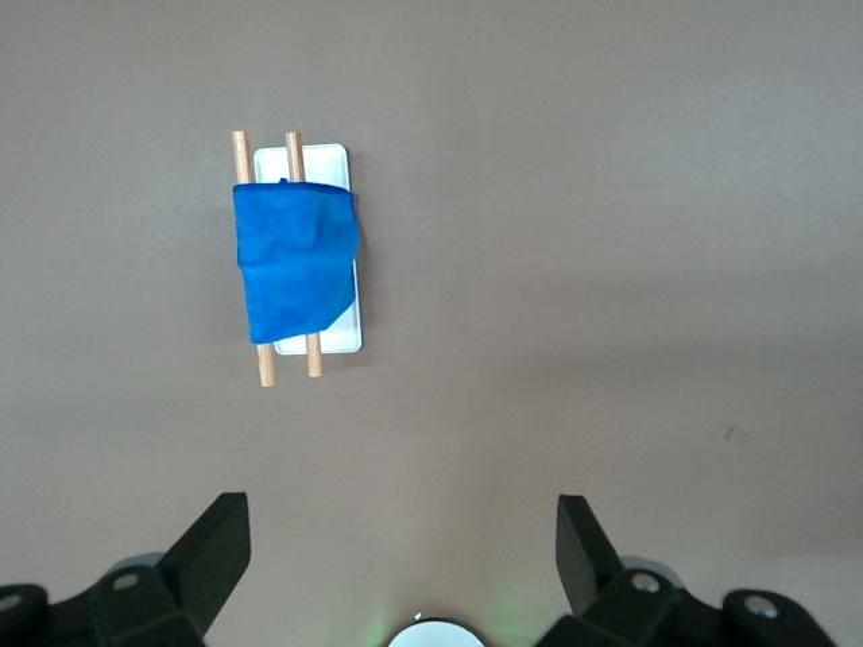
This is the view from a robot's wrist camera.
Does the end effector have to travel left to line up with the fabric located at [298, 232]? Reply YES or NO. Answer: YES
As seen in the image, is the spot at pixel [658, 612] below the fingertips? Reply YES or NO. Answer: YES
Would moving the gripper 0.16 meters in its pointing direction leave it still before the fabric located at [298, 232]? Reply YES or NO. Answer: YES
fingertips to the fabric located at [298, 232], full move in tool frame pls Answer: 0.122 meters left, 0.125 meters up, 0.349 meters forward
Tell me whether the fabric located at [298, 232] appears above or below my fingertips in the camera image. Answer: above
